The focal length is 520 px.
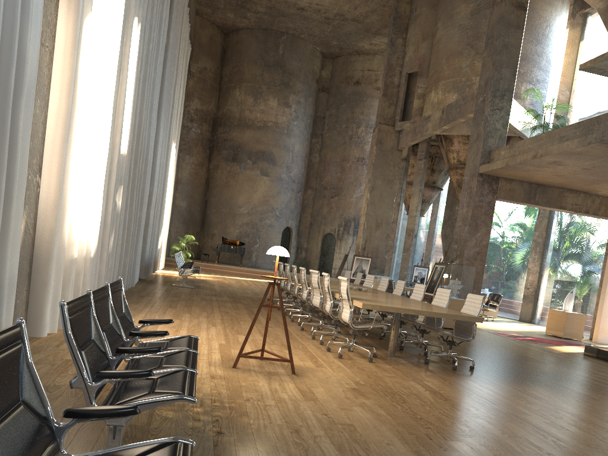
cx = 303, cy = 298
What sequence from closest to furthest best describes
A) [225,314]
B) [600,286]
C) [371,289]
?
[225,314]
[371,289]
[600,286]

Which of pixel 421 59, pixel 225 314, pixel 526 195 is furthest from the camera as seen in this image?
pixel 421 59

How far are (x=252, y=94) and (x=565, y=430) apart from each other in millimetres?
23406

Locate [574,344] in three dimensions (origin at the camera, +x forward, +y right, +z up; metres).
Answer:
(12.78, 6.62, -1.11)

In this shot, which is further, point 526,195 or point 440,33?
point 440,33

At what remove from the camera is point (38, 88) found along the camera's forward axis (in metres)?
4.59

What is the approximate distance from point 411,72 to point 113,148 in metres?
16.4

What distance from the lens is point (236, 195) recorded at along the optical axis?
25.2 metres

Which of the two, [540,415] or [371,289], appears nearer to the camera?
[540,415]

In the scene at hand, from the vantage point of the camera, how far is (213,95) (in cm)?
2562

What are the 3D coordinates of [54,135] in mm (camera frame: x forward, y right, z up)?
(4923, -2350, 1537)

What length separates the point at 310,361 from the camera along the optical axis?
20.3 feet

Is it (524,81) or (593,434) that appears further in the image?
(524,81)

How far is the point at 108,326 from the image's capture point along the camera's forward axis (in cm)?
347

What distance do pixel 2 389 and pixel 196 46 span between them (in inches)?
1019

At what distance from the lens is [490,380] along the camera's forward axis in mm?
6512

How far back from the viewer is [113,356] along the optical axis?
3267mm

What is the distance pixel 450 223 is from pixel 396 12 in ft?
26.4

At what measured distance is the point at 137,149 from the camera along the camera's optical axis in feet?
31.3

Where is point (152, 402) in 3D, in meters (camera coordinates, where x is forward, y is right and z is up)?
(2.63, -0.76, -0.53)

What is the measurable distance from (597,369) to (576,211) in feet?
20.0

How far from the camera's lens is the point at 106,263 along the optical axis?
778 cm

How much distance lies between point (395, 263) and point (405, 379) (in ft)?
74.8
